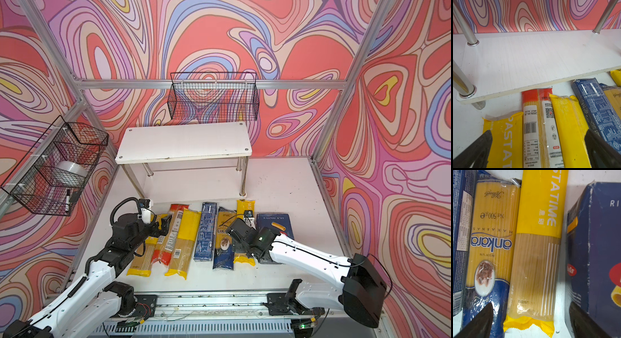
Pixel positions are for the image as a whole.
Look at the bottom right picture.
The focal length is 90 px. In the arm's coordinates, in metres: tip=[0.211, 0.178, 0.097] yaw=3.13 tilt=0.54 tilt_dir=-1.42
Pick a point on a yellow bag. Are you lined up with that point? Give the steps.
Yellow bag: pixel (536, 264)
Going straight down, the gripper lands at: (532, 289)
Error right in the image ~ 0.007 m
Error up in the image ~ 0.037 m
Image right, in the arm's axes = (cos(yaw), sin(yaw)) = (cos(3.13), sin(3.13)) = (-1.000, 0.012)
Image up, in the arm's axes = (-sin(yaw), cos(yaw)) = (-0.012, -1.000)
Move = error right * image right + error up * image up = 0.007 * (-1.000, 0.012) + 0.037 * (-0.012, -1.000) = (-0.007, -0.037) m
New position = tip + move = (0.211, 0.178) + (-0.007, -0.037) = (0.204, 0.141) m
Distance to move = sqrt((-0.007)**2 + (-0.037)**2) = 0.038 m
Lined up (within 0.02 m)? 0.038 >= 0.02, so no
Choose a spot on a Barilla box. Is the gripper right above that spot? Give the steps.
Barilla box: pixel (618, 242)
Going straight down, the gripper lands at: (532, 289)
Error right in the image ~ 0.101 m
Error up in the image ~ 0.062 m
Image right, in the arm's axes = (cos(yaw), sin(yaw)) = (cos(3.13), sin(3.13)) = (-1.000, 0.012)
Image up, in the arm's axes = (-sin(yaw), cos(yaw)) = (-0.012, -1.000)
Move = error right * image right + error up * image up = 0.101 * (-1.000, 0.012) + 0.062 * (-0.012, -1.000) = (-0.102, -0.061) m
New position = tip + move = (0.211, 0.178) + (-0.102, -0.061) = (0.109, 0.117) m
Distance to move = sqrt((-0.102)**2 + (-0.061)**2) = 0.119 m
Lined up (within 0.02 m)? 0.119 >= 0.02, so no
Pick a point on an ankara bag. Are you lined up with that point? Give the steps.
Ankara bag: pixel (490, 242)
Going straight down, the gripper lands at: (532, 289)
Error right in the image ~ -0.070 m
Error up in the image ~ 0.072 m
Image right, in the arm's axes = (cos(yaw), sin(yaw)) = (cos(3.13), sin(3.13)) = (-1.000, 0.012)
Image up, in the arm's axes = (-sin(yaw), cos(yaw)) = (-0.012, -1.000)
Move = error right * image right + error up * image up = -0.070 * (-1.000, 0.012) + 0.072 * (-0.012, -1.000) = (0.069, -0.073) m
New position = tip + move = (0.211, 0.178) + (0.069, -0.073) = (0.280, 0.105) m
Distance to move = sqrt(0.069**2 + (-0.073)**2) = 0.100 m
Lined up (within 0.02 m)? 0.100 >= 0.02, so no
